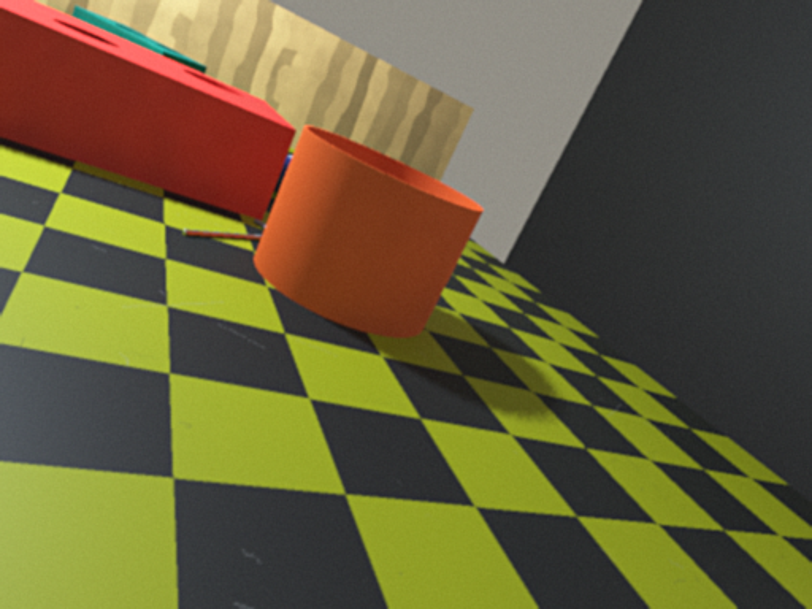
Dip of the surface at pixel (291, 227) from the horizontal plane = 90 deg
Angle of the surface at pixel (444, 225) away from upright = 0 deg
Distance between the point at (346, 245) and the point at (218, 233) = 92 mm
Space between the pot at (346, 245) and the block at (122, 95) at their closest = 46 mm
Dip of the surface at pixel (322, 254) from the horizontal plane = 90 deg
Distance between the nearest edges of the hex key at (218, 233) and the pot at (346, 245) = 7 mm
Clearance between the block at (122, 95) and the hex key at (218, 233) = 11 mm
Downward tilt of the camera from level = 16 deg
